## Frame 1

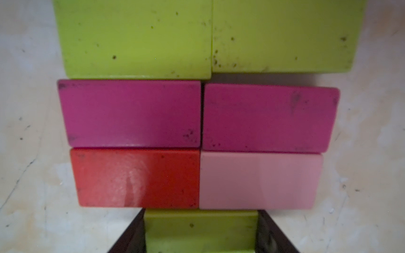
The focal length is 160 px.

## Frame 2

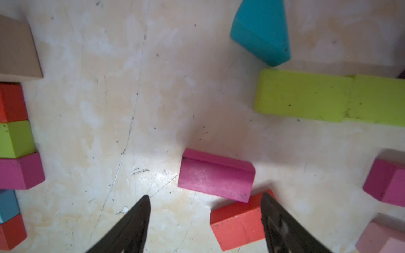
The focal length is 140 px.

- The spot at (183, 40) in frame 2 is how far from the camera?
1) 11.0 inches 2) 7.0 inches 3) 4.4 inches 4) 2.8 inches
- 3
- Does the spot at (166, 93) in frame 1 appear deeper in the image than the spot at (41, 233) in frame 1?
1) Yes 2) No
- 2
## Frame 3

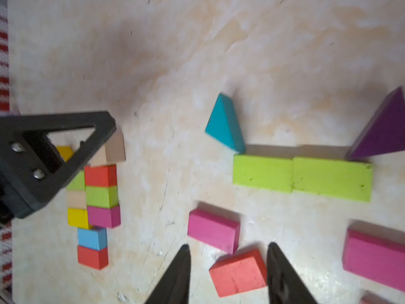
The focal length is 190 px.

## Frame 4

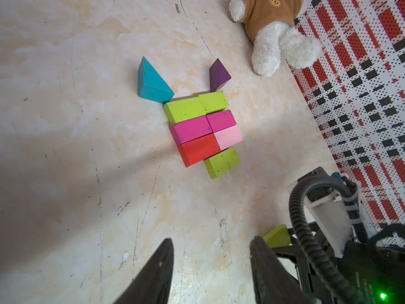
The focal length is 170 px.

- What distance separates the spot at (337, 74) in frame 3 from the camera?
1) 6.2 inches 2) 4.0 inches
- 1
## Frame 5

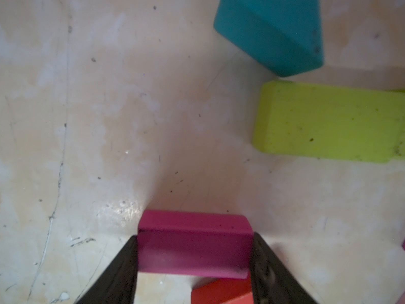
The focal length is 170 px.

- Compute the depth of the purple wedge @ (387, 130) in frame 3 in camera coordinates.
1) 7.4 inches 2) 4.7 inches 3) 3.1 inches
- 2
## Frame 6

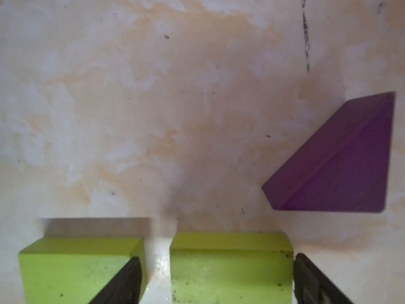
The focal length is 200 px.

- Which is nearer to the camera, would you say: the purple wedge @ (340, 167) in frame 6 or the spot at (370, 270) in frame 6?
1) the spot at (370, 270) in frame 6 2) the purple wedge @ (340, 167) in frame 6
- 2
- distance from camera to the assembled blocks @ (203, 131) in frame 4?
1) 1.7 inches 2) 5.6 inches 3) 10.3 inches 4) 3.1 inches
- 3
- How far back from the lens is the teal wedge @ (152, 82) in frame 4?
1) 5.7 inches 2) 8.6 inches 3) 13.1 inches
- 2
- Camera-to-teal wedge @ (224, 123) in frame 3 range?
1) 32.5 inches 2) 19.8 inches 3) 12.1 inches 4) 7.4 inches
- 4
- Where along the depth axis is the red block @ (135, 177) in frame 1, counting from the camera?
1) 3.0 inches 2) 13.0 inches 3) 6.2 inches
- 1
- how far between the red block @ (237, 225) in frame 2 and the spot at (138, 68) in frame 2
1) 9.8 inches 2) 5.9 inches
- 2
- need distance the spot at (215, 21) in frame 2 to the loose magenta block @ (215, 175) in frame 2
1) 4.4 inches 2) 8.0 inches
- 1
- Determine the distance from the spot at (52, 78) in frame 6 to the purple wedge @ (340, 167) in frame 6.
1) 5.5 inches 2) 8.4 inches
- 1
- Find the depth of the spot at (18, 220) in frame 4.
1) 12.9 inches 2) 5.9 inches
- 2
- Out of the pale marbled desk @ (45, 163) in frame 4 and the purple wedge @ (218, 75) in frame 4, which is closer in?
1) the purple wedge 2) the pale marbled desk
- 2
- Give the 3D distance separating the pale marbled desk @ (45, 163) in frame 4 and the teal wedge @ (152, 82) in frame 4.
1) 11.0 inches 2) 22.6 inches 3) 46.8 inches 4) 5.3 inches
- 4
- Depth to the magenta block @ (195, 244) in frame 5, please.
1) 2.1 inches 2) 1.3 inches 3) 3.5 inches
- 3
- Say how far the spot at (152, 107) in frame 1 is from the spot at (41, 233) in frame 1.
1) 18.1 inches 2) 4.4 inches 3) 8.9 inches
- 2
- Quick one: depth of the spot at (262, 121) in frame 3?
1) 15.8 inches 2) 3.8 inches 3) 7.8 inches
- 3
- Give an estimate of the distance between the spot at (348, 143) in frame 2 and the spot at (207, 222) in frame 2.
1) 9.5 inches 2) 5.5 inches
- 2
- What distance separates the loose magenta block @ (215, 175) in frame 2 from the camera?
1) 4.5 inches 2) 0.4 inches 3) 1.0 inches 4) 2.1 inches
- 1
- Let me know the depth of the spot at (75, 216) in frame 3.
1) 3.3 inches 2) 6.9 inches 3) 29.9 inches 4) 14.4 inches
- 4
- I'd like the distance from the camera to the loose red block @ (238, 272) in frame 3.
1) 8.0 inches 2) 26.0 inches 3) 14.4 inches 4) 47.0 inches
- 1
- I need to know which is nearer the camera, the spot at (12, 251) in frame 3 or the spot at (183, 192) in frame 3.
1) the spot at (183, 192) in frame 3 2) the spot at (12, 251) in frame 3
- 1
